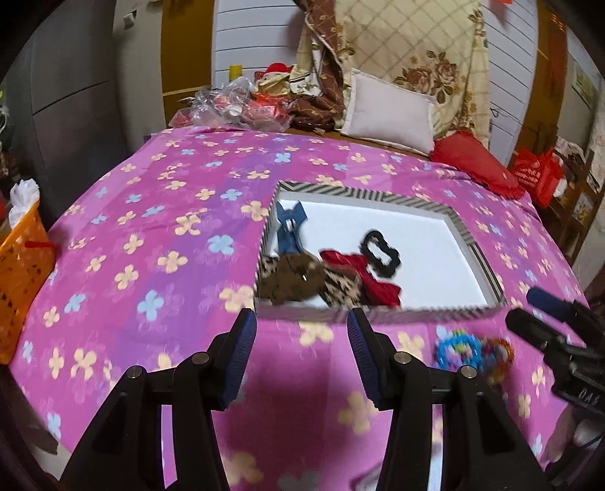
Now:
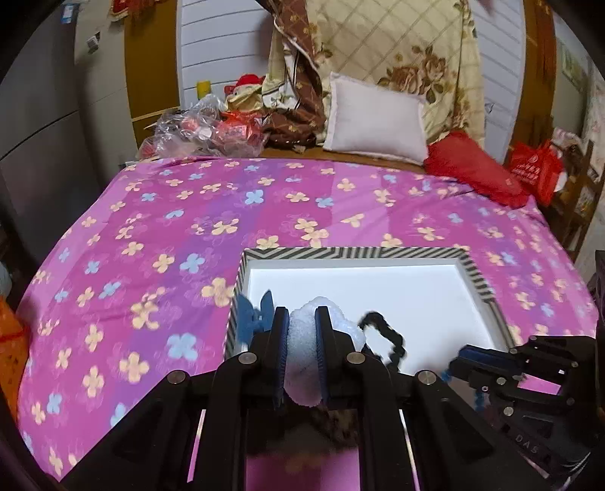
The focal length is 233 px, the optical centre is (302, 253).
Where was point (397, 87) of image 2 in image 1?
[411, 86]
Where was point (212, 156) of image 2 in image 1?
[243, 129]
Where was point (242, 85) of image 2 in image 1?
[272, 72]
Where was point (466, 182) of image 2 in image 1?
[465, 172]
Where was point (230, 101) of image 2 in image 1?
[260, 84]
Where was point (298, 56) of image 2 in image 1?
[324, 51]
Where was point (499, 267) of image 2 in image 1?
[486, 233]
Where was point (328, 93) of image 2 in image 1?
[348, 86]
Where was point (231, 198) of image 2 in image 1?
[263, 157]
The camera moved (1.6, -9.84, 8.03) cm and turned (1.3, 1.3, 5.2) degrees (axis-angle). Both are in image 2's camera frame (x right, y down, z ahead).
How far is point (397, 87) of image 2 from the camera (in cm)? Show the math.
In image 1: (411, 86)
Lens distortion: too large to triangulate
Estimated depth ~ 74.2 cm
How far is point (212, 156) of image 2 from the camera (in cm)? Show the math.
In image 1: (243, 129)
Lens distortion: too large to triangulate
Estimated depth ~ 62.2 cm
